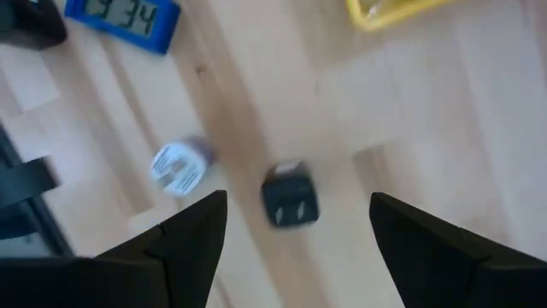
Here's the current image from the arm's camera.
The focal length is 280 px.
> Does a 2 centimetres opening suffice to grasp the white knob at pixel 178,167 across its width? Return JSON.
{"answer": false}
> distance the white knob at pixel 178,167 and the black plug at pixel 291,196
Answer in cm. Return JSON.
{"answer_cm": 6.9}
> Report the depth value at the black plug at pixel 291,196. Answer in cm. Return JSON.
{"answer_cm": 16.2}
